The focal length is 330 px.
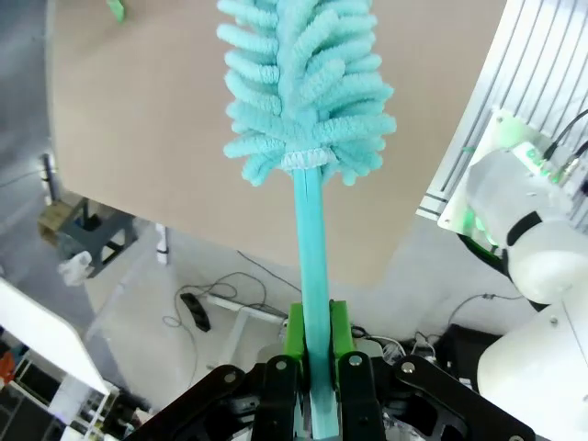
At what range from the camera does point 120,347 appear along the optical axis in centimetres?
286.8

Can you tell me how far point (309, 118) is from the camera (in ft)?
0.35

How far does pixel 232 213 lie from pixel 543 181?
1.537 feet

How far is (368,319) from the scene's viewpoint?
179.8cm

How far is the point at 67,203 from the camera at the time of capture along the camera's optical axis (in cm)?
185.1

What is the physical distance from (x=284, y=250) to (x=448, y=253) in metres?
1.18

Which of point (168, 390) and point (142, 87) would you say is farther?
point (168, 390)

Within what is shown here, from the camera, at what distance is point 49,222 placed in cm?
170.3

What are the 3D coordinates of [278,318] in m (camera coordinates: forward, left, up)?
(1.939, 0.112, -0.550)

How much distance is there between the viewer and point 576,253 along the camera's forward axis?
0.880 feet

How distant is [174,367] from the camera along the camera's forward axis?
2.79 meters

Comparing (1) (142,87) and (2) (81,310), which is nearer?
(1) (142,87)

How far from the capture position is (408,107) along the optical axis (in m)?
0.35

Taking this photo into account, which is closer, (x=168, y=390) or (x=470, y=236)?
(x=470, y=236)

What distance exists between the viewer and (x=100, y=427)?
141.95 inches

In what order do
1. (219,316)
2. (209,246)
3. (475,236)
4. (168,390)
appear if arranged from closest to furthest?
(475,236) < (209,246) < (219,316) < (168,390)

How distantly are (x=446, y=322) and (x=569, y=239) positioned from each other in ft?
5.26

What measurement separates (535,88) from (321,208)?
1.719 feet

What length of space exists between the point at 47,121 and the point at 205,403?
2.15 metres

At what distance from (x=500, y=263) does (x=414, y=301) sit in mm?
1289

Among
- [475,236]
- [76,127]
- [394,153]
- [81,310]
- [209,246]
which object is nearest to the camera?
[394,153]

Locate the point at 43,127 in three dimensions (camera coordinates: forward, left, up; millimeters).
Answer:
(1543, 1539, 598)

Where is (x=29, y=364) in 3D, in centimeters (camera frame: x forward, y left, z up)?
(412.2, 470.8, -243.2)
